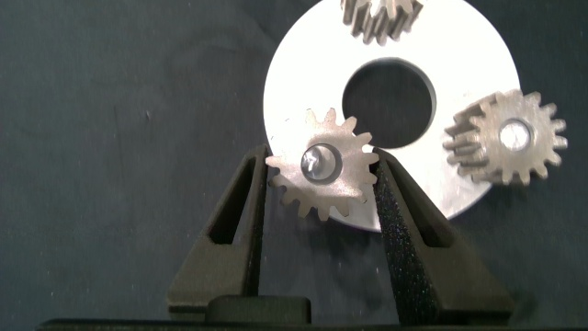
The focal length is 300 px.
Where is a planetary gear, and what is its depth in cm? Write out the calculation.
Pixel: (382, 24)
Edges: (344, 22), (412, 22)
Span in pixels = 412 − 344 = 68 px
Actual span ≈ 3.7 cm
Depth = focal length × actual span ÷ span in pixels = 300 × 3.7 ÷ 68 = 16.3 cm
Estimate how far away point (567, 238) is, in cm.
16.4
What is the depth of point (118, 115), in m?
0.184
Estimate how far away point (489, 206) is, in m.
0.168
